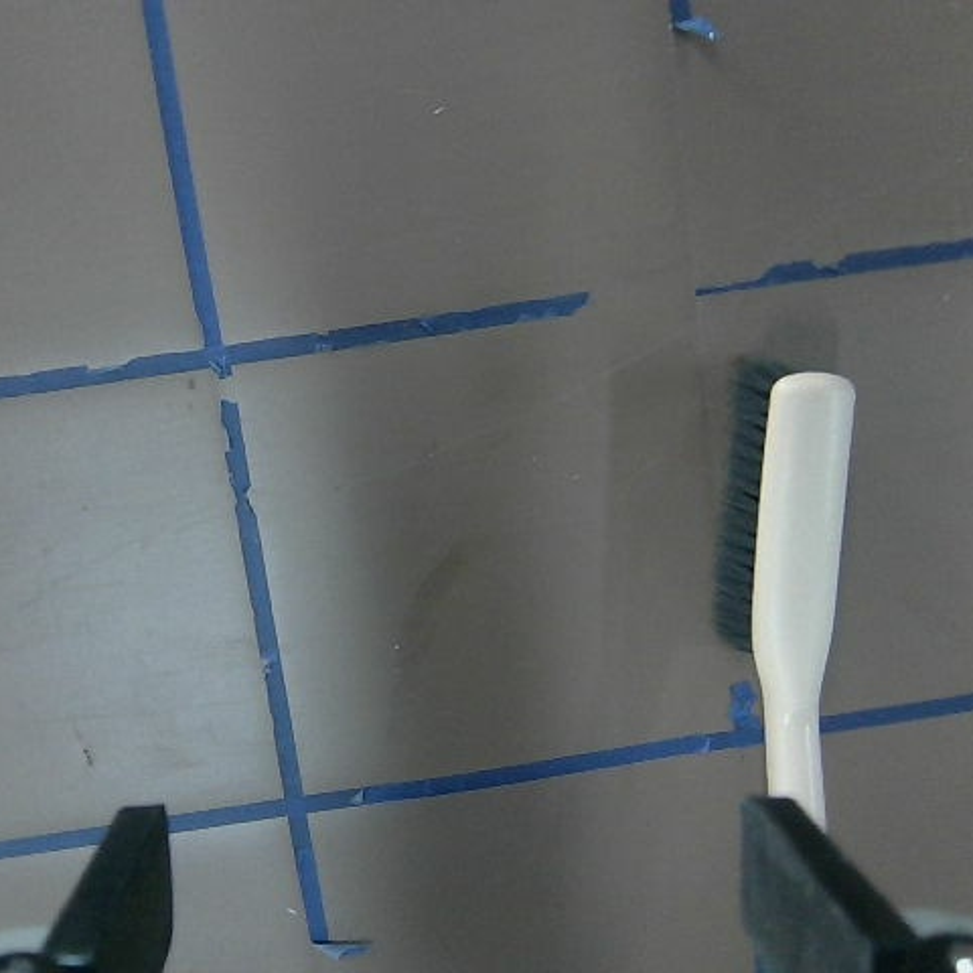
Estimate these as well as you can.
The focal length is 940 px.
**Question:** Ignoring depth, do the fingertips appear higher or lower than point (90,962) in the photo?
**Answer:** Higher

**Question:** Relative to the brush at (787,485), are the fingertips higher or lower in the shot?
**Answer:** Lower

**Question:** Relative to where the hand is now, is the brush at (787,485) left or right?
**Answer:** Right

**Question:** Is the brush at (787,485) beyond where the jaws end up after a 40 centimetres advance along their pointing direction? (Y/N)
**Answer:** N

